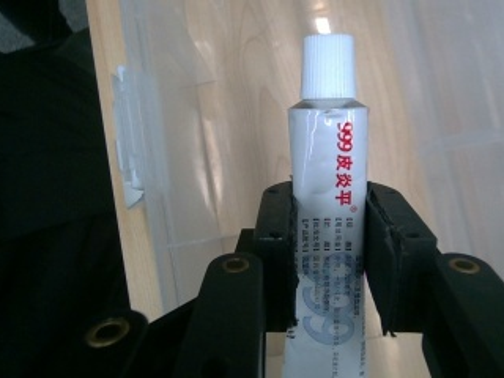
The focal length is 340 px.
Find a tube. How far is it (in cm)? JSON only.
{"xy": [328, 229], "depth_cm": 9.3}
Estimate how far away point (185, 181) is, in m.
0.256
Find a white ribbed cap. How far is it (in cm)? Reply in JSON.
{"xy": [328, 65], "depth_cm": 9.2}
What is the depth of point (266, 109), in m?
0.261
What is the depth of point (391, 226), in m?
0.080
